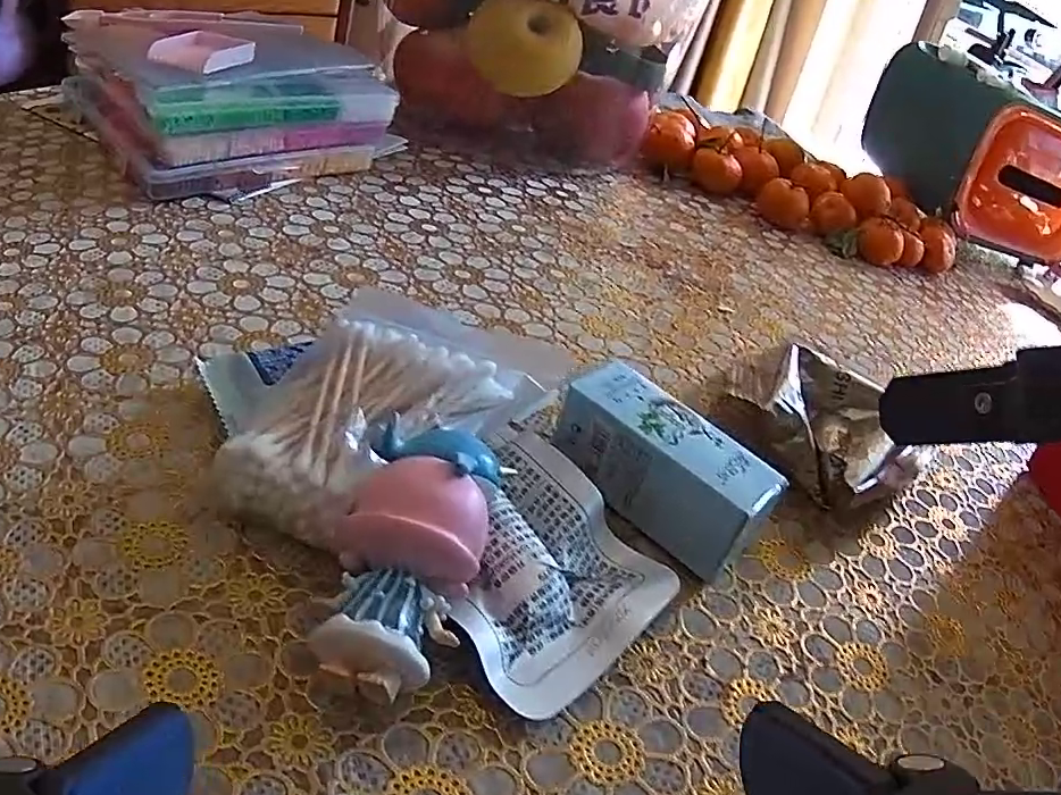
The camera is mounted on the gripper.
Question: If the robot picked up the printed sachet, would it need to carry it left or right to reach the silver foil packet?
Answer: right

Question: Measured from the camera's view, what's the offset of the light blue carton located at (x=665, y=467) from the silver foil packet located at (x=824, y=421) in left/right, up/down and forward/back? Report lengths in inches. Use signs: + is left and up and forward.
Answer: 2.9, -0.8, -1.8

Question: Is the light blue carton located at (x=665, y=467) less broad than 4 in?
Answer: yes

